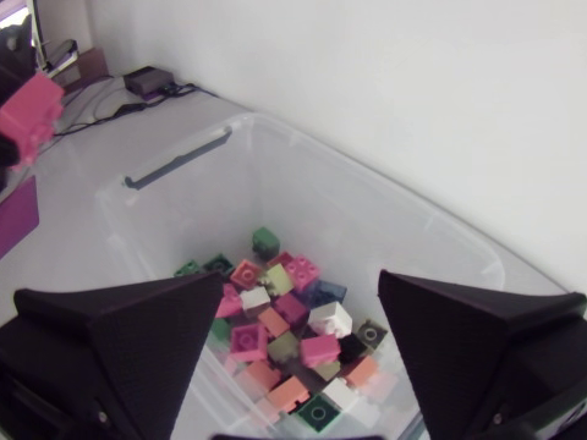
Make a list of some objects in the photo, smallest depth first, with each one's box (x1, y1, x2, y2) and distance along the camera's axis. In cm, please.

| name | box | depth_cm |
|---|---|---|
| dark green toy brick | [296, 395, 340, 433] | 21.0 |
| white toy brick | [322, 378, 360, 412] | 21.8 |
| orange toy brick | [344, 357, 378, 387] | 23.2 |
| white toy brick | [308, 302, 352, 339] | 24.9 |
| white toy brick | [240, 286, 270, 310] | 28.7 |
| clear plastic bin | [98, 114, 505, 439] | 28.7 |
| dark green toy brick | [174, 259, 202, 276] | 29.2 |
| dark green toy brick | [203, 253, 235, 277] | 32.6 |
| dark green toy brick | [252, 227, 280, 262] | 34.1 |

